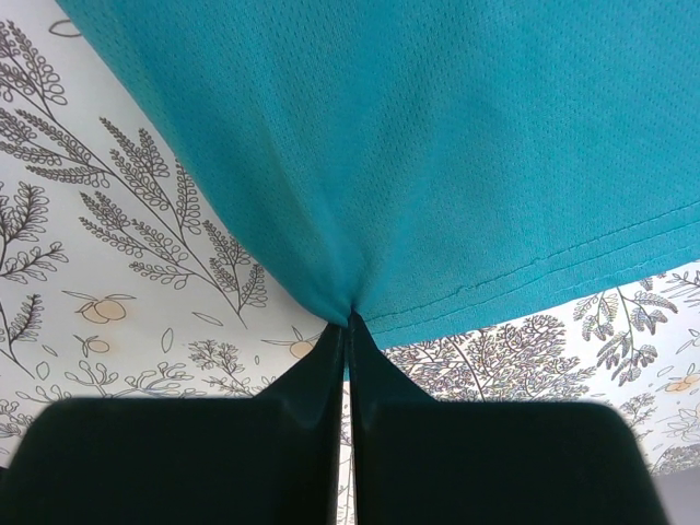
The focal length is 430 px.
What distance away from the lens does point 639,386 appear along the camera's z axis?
0.700 feet

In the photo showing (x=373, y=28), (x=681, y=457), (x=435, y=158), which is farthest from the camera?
(x=681, y=457)

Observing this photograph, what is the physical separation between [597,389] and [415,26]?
196 millimetres

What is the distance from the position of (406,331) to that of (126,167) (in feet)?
0.338

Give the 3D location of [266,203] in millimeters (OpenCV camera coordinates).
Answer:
(-22, -17, 114)

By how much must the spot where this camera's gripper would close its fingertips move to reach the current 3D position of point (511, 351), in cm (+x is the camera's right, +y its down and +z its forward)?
(6.8, 1.6, 2.8)

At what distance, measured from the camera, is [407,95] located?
0.100m

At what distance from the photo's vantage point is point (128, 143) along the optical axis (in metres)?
0.098

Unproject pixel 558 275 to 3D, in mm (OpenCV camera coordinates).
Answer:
(69, 3, 143)

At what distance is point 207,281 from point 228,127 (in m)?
0.051

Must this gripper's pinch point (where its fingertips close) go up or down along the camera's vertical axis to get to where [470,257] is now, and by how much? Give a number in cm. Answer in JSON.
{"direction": "up", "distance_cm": 2.2}

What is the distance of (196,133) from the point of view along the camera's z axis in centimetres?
9.9

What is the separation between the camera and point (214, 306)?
139 millimetres

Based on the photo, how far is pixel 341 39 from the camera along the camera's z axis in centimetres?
9.1

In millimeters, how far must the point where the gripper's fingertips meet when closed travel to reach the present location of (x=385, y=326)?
14

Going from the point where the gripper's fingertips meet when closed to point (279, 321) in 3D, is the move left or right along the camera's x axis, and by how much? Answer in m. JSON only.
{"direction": "left", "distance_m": 0.023}

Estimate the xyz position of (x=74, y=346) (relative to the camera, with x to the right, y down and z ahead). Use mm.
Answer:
(-93, 27, 144)

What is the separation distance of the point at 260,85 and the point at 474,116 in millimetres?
51

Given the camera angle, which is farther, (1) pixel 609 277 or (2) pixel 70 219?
(1) pixel 609 277

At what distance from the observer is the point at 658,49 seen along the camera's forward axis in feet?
0.320

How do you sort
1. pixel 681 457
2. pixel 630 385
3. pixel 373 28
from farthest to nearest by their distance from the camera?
pixel 681 457 > pixel 630 385 > pixel 373 28

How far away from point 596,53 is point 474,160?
0.035 meters

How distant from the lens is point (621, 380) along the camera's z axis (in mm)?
207

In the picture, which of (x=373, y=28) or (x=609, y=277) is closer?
(x=373, y=28)

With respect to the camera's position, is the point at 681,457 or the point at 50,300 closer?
the point at 50,300

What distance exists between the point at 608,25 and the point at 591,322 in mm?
114

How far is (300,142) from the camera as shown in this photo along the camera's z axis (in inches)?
4.12
